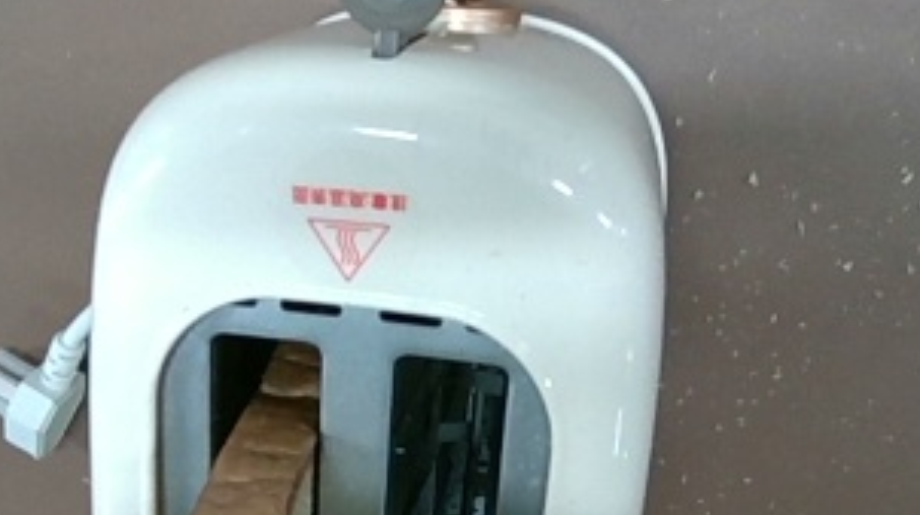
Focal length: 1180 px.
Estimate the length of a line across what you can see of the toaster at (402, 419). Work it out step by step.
Real span: about 12.6 cm
Endpoints: (91, 392), (649, 441)
Apparent span = sqrt((649 - 91)^2 + (441 - 392)^2) = 560 px
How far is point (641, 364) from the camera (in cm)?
25.1
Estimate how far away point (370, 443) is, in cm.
26.4
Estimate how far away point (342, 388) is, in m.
0.26
